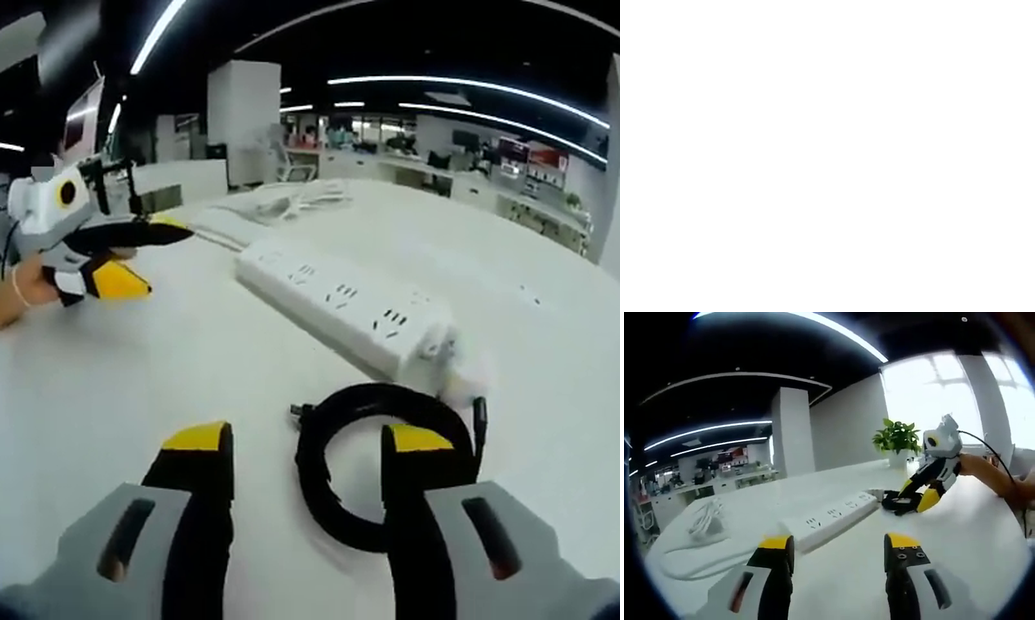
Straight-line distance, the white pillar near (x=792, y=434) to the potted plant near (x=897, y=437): 8.0 ft.
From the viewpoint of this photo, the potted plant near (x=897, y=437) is 2.7 ft away.
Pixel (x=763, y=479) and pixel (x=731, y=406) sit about 8.3 ft from each other.
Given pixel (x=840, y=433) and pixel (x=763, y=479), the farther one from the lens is pixel (x=840, y=433).
